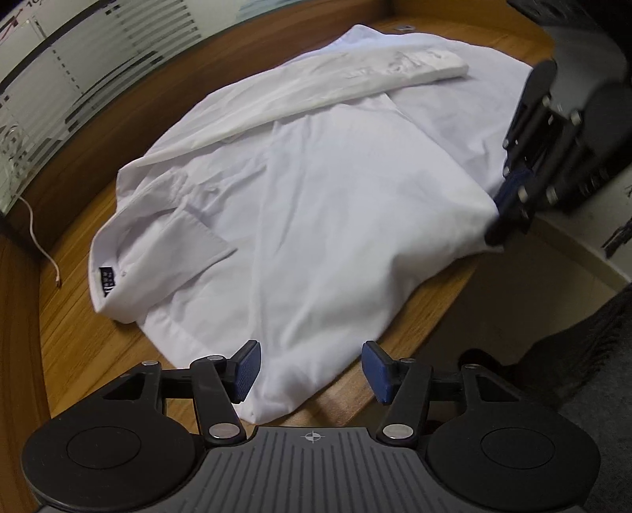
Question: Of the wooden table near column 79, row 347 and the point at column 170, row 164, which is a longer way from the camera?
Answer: The point at column 170, row 164

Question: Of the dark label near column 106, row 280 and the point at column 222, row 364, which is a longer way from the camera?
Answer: The dark label near column 106, row 280

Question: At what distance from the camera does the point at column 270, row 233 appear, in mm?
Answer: Around 249 mm

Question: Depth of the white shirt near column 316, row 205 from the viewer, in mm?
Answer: Around 252 mm

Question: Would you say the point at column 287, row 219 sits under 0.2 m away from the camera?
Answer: No

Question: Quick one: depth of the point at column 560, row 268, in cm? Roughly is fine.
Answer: Around 80 cm

